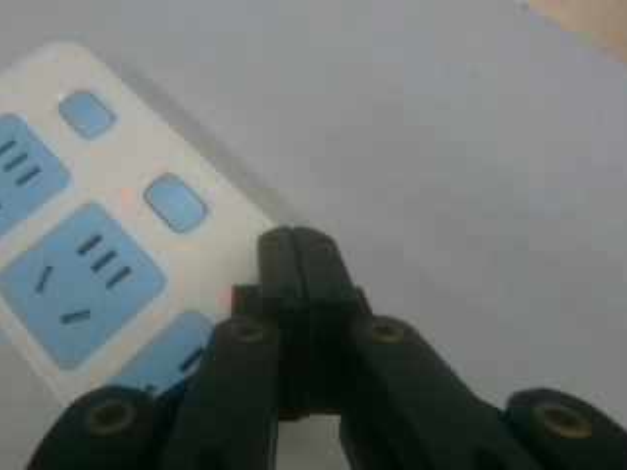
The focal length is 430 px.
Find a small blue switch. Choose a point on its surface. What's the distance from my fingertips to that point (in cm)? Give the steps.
Where the fingertips would meet: at (287, 259), depth ≈ 11.2 cm
Small blue switch: at (175, 202), depth ≈ 12.1 cm
Ahead = object depth - fingertip depth = 12.1 - 11.2 = 0.9 cm
Right of the fingertips ≈ -3.1 cm
Down from the fingertips ≈ -1.6 cm
Distance = sqrt(ahead^2 + right^2 + down^2) = sqrt(0.9^2 + (-3.1)^2 + (-1.6)^2) = 3.6 cm
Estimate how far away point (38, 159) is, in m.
0.125
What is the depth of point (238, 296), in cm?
9.2
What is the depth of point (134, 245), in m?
0.116
